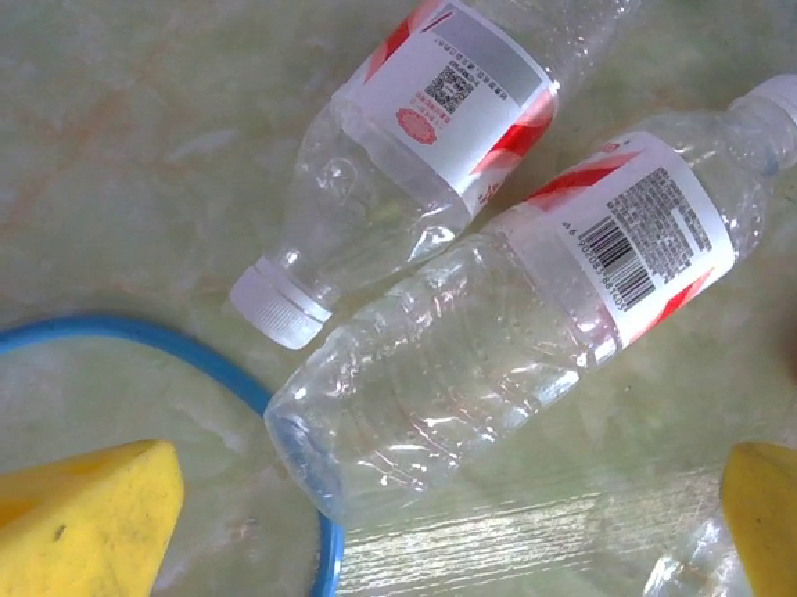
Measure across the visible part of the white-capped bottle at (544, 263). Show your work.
Actual span ~ 5.8 cm
Endpoints: (508, 210), (609, 358)
Apparent span = sqrt((609 - 508)**2 + (358 - 210)**2) = 179 px
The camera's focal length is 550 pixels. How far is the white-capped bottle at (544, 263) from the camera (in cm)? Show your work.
Distance from the camera = focal length * actual span / apparent span = 550 * 5.8 / 179 = 17.8 cm
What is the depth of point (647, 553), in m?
0.225
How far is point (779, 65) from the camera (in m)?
0.247
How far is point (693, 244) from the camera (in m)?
0.173
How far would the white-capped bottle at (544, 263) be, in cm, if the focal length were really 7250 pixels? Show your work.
Distance from the camera = focal length * actual span / apparent span = 7250 * 5.8 / 179 = 234.9 cm
